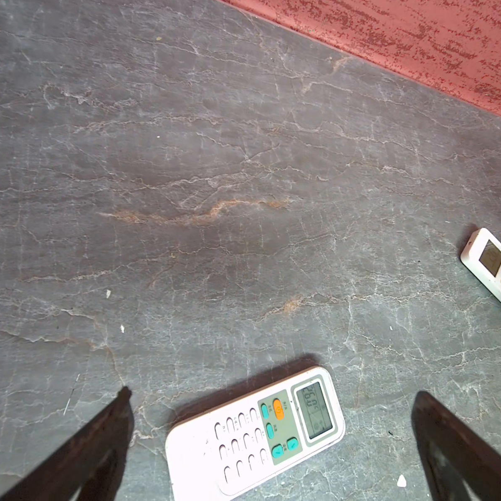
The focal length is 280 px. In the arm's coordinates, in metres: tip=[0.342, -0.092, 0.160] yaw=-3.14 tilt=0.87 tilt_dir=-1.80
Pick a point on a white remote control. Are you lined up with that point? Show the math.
White remote control: pixel (238, 444)
Where the gripper would land if lowered vertically: (220, 384)
Offset right in the picture: about 0.014 m
Offset up in the picture: about -0.036 m
Picture right, in the arm's axes = (cos(yaw), sin(yaw)) = (cos(-3.14), sin(-3.14)) = (-1.000, -0.002)
Picture up, in the arm's axes = (-sin(yaw), cos(yaw)) = (0.002, -1.000)
Move = offset right * picture right + offset up * picture up = 0.014 * (-1.000, -0.002) + (-0.036) * (0.002, -1.000) = (-0.014, 0.036) m
Target = tip + move = (0.342, -0.092) + (-0.014, 0.036) = (0.328, -0.056) m
Length of the move = sqrt((-0.014)^2 + 0.036^2) = 0.039 m
Lined up (within 0.02 m)? 0.039 >= 0.02, so no
